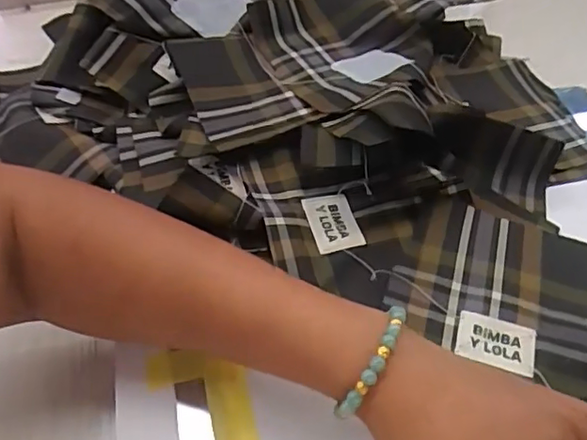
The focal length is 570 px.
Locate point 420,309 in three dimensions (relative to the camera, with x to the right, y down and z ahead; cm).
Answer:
(8.4, 6.0, 37.6)

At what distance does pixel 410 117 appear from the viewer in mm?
407

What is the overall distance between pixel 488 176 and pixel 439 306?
130 millimetres

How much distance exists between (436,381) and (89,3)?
452 mm

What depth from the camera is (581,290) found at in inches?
15.09

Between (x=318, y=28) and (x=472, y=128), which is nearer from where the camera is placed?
(x=472, y=128)

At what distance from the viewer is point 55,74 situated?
1.738 feet

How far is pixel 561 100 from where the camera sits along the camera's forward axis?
551 millimetres

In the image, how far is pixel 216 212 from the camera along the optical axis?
0.40 metres

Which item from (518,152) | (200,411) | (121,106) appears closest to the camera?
(200,411)

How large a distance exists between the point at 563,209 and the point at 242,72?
287mm

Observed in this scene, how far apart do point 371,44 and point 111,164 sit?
0.834 ft

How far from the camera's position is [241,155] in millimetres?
436

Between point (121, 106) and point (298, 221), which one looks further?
point (121, 106)

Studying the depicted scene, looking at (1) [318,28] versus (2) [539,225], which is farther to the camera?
(1) [318,28]

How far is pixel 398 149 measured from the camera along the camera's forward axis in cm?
42.0

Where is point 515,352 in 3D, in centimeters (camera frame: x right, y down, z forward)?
(14.1, 8.4, 35.4)

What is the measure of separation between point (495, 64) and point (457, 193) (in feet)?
0.61

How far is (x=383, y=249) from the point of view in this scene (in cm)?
40.3

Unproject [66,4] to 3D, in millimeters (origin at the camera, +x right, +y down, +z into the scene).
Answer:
(-243, -232, 639)

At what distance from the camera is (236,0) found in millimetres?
539

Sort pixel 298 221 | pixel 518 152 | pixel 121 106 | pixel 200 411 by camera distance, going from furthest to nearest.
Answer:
pixel 121 106, pixel 518 152, pixel 298 221, pixel 200 411

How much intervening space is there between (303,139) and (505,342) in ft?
0.67
